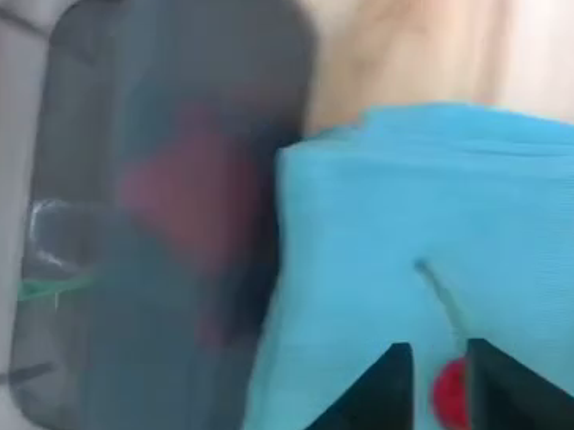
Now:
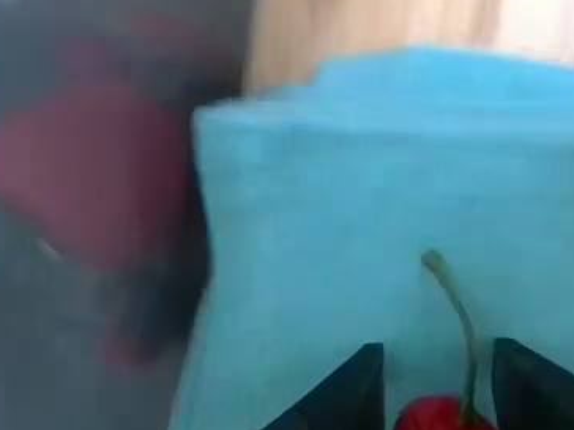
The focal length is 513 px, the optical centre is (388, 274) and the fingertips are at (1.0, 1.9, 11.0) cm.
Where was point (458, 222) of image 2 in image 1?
[464, 232]
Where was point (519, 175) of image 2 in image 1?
[512, 200]
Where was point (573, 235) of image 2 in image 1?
[549, 243]
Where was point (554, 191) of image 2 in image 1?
[535, 212]
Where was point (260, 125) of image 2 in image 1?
[326, 158]
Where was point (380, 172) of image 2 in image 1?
[410, 195]
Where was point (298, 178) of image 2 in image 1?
[350, 199]
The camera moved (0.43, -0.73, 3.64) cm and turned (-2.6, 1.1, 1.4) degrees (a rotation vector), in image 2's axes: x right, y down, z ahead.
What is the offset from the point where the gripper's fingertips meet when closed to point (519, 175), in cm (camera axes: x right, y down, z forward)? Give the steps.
In image 1: (512, 200)
Lens distortion: small
Corrected for the turn = (512, 200) rotated by (2.6, -1.1, -1.4) degrees = (500, 174)
Disparity in x = 500 - 519 = -19 px
Pixels from centre = 500 - 388 = 112 px
Depth = (focal length · move right - pixels from centre · move ahead) / disparity = (513 · 0.43 - 112 · 3.64) / (-19) = (220.59 - 407.68) / (-19) = -187.09 / (-19) = 9.8 cm
Right of the camera = (x - centre x) · depth / focal length = (519 - 388) · 9.8 / 513 = 2.5 cm
Down from the camera = (y - centre y) · depth / focal length = (175 - 274) · 9.8 / 513 = -1.9 cm
Offset = (right, down, depth) - fingertips = (2.5, -1.9, 9.8) - (1.0, 1.9, 11.0) = (1.5, -3.8, -1.2) cm
Is that point where the fingertips would close? no
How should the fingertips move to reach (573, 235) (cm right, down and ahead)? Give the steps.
In image 1: (549, 243)
Lens distortion: small
Corrected for the turn = (549, 243) rotated by (2.6, -1.1, -1.4) degrees = (538, 216)
Disparity in x = 538 - 573 = -35 px
Pixels from centre = 538 - 388 = 150 px
Depth = (focal length · move right - pixels from centre · move ahead) / disparity = (513 · 0.43 - 150 · 3.64) / (-35) = (220.59 - 546) / (-35) = -325.41 / (-35) = 9.3 cm
Right of the camera = (x - centre x) · depth / focal length = (573 - 388) · 9.3 / 513 = 3.4 cm
Down from the camera = (y - centre y) · depth / focal length = (235 - 274) · 9.3 / 513 = -0.7 cm
Offset = (right, down, depth) - fingertips = (3.4, -0.7, 9.3) - (1.0, 1.9, 11.0) = (2.4, -2.6, -1.7) cm
Is that point where the fingertips would close? no
